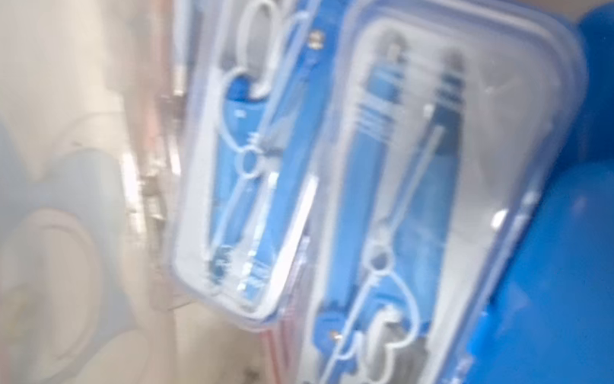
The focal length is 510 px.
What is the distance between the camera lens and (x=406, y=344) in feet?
0.496

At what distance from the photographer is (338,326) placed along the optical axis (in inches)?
6.38

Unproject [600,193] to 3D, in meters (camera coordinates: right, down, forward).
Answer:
(0.060, 0.001, 0.117)

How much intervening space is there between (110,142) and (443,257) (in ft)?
0.461

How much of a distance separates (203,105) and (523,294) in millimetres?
109

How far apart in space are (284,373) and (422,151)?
0.106 metres

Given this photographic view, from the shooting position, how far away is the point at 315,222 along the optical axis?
159 millimetres

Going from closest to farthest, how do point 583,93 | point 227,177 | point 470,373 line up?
point 583,93
point 470,373
point 227,177

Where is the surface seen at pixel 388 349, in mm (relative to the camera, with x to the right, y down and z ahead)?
(23, 44, 155)

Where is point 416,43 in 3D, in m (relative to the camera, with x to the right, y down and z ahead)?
(0.025, -0.033, 0.129)

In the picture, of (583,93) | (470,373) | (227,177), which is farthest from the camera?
(227,177)

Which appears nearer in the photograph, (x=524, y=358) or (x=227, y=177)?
(x=524, y=358)

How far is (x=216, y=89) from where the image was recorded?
0.555ft

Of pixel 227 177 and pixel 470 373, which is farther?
pixel 227 177

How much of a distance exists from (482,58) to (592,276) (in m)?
0.050

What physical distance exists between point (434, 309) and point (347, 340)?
0.032 meters

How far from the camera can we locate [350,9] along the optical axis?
137mm

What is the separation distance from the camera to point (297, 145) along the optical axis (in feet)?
0.531

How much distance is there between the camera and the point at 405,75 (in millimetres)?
132

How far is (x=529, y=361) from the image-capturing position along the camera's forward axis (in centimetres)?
13.2

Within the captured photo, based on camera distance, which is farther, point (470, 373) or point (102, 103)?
point (102, 103)

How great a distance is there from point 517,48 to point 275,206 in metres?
0.083

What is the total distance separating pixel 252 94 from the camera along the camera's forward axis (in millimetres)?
164
